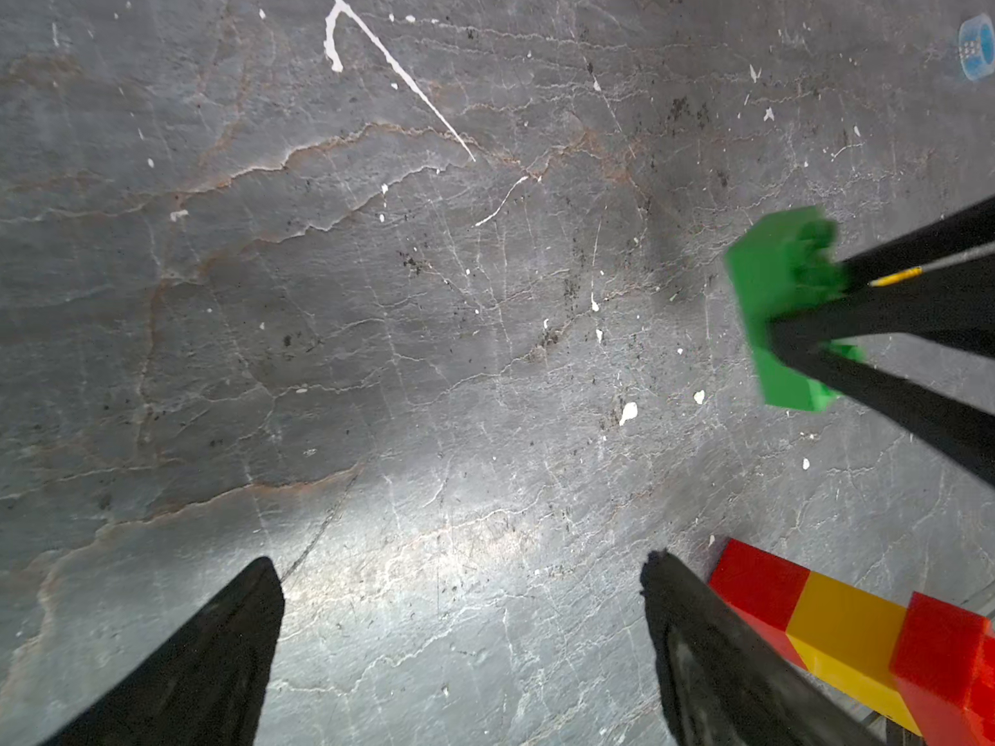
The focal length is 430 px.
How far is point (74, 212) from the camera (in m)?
0.11
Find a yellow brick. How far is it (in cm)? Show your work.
Location: (846, 624)
Edge pixels: (843, 691), (893, 603)
Size in the image = sqrt((893 - 843)**2 + (691 - 603)**2) = 101 px
Real size ~ 4.2 cm
Depth = focal length * real size / size in the image = 430 * 4.2 / 101 = 17.9 cm
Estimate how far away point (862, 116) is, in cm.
30.8
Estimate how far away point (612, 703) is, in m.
0.19
